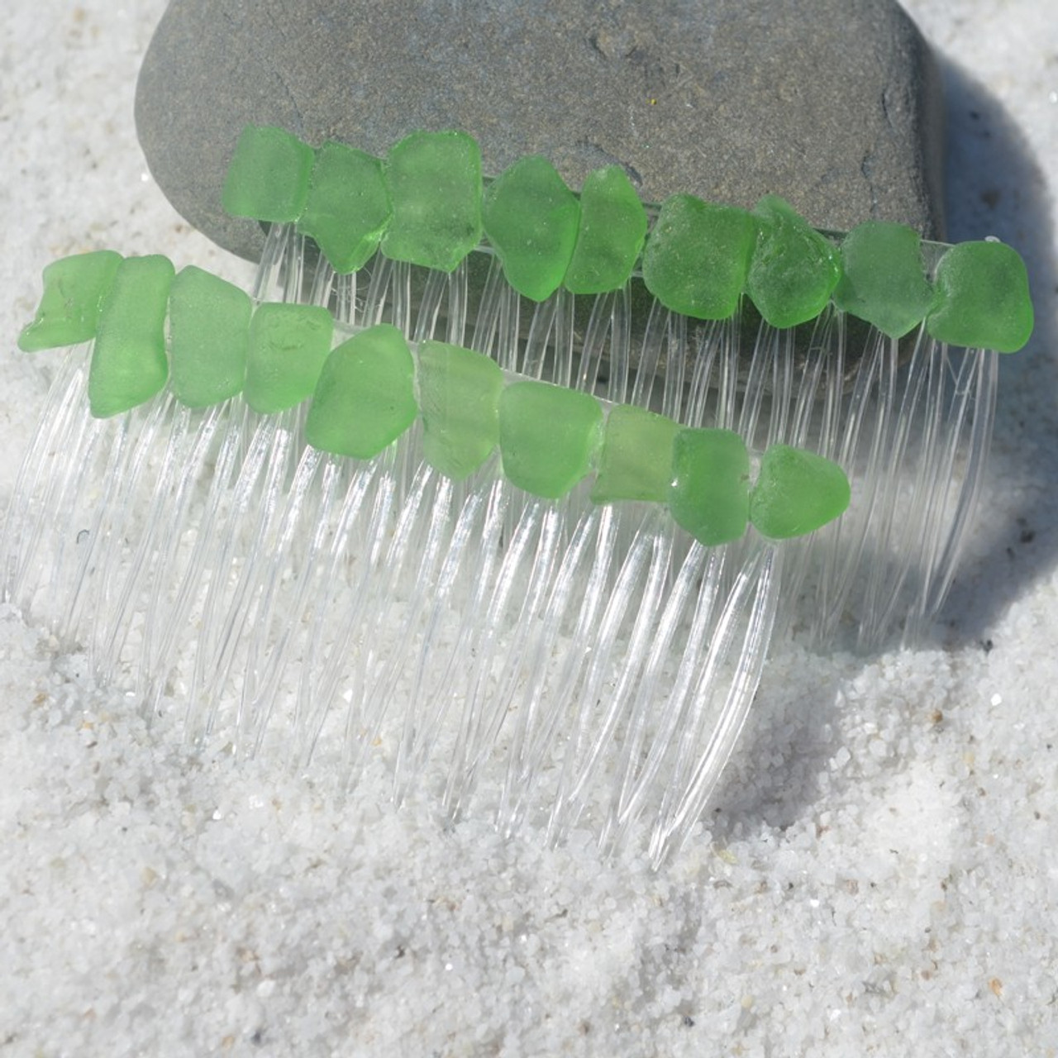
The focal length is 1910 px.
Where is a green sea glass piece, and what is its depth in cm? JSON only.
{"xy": [131, 337], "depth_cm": 19.3}
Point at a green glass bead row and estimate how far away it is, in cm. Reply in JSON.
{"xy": [411, 390], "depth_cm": 18.9}
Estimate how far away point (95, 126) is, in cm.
22.8
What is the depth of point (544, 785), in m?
0.196
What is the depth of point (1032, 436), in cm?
21.4
